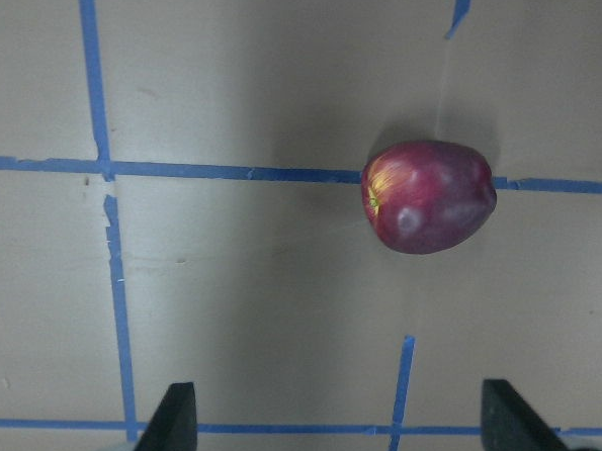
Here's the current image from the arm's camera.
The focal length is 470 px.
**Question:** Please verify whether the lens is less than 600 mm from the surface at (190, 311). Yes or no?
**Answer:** yes

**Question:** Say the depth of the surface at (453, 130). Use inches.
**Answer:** Its depth is about 14 in.

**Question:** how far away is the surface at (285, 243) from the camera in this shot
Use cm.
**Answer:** Estimated at 38 cm.

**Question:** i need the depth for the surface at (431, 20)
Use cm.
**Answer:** I'd say 32 cm.

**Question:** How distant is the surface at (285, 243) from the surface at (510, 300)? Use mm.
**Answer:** My estimate is 200 mm.

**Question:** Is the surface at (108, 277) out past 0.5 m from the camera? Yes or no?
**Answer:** no

